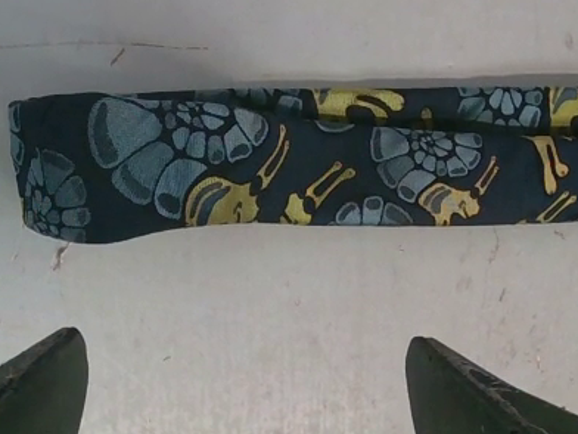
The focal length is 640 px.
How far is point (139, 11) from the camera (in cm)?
18.7
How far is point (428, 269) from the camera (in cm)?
24.4
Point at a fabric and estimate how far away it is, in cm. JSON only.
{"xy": [139, 164], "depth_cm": 15.2}
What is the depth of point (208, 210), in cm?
17.3
